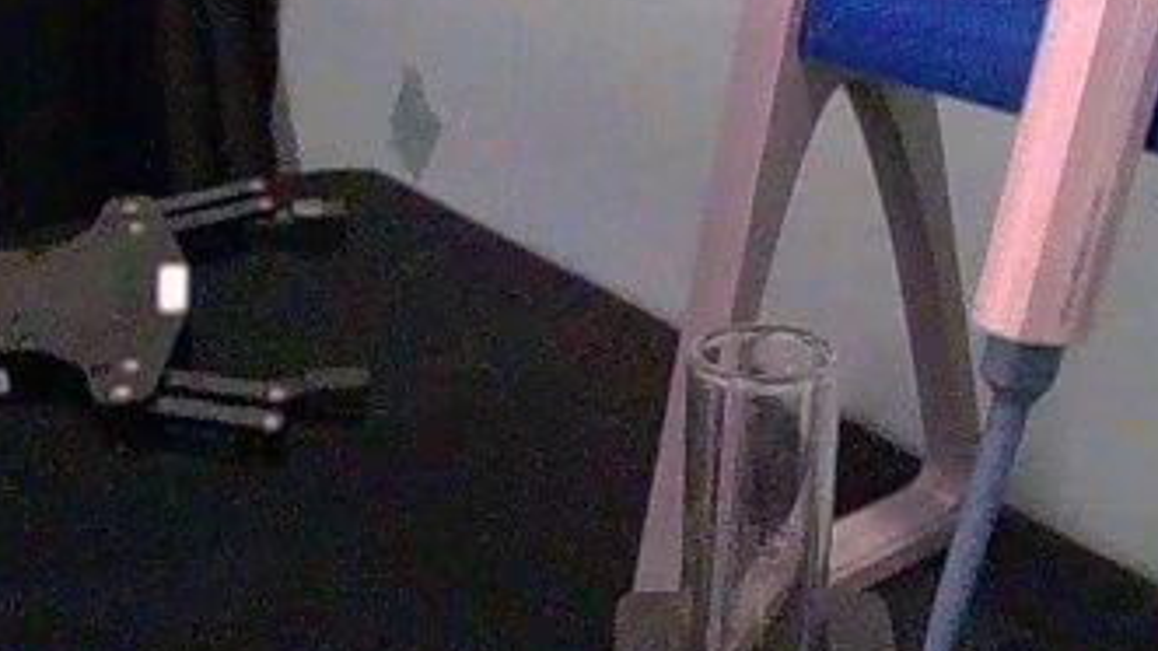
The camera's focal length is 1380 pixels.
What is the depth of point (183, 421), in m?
0.395
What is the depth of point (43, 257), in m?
0.422
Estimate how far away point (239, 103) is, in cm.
104.2
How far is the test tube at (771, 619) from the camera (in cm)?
14.2
